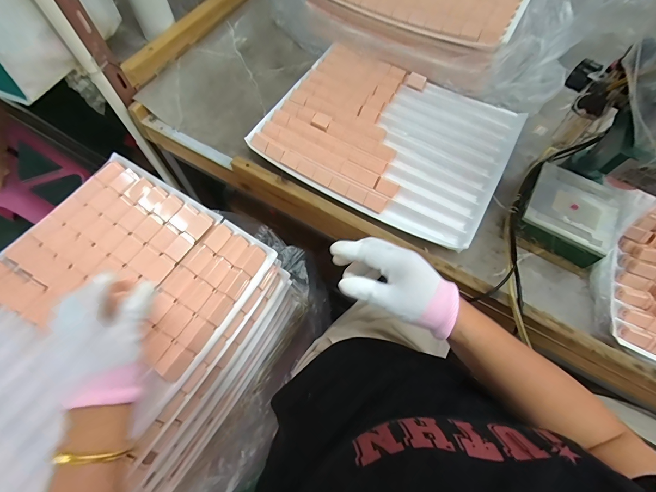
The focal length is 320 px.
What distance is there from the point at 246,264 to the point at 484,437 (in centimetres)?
30.9

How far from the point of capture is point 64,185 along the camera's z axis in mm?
1098

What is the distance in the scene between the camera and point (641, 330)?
1.435 feet

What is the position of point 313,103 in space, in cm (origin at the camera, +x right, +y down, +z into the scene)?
(-2.6, -24.7, 55.5)

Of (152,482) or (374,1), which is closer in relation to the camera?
(152,482)

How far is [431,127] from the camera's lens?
21.98 inches

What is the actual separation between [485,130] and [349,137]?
0.239 meters

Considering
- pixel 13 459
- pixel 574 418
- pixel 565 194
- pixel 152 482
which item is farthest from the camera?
pixel 565 194

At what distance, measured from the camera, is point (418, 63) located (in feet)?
1.903

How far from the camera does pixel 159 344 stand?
0.371 meters

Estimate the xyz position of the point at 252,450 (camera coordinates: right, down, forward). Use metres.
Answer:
(-0.137, 0.370, 0.579)

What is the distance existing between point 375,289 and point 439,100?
1.413 ft

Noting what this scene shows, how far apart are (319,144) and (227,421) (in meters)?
0.520

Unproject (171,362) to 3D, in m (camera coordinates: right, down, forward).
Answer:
(-0.177, 0.132, 0.362)

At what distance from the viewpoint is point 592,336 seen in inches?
17.23

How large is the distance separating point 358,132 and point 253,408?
52.7cm

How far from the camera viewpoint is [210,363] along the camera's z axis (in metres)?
0.395

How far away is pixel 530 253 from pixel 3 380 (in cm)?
72.5

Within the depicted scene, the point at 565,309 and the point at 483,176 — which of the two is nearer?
the point at 565,309

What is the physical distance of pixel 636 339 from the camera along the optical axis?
42.5 cm

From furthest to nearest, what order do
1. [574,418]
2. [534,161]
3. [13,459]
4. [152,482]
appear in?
[534,161]
[152,482]
[13,459]
[574,418]

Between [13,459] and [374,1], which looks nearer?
[13,459]

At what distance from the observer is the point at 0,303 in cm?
39.3
